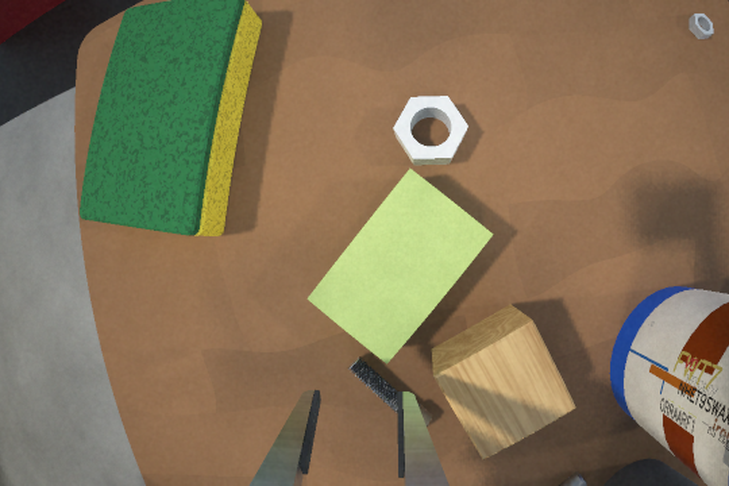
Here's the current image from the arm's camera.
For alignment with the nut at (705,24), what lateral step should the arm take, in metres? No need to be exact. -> 0.18 m to the right
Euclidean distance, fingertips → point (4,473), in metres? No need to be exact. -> around 0.37 m
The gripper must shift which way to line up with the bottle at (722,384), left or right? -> right
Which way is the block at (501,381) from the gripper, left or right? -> right
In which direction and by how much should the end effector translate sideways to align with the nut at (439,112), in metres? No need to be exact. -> 0.03 m to the right
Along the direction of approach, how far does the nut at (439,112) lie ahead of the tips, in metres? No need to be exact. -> around 0.08 m
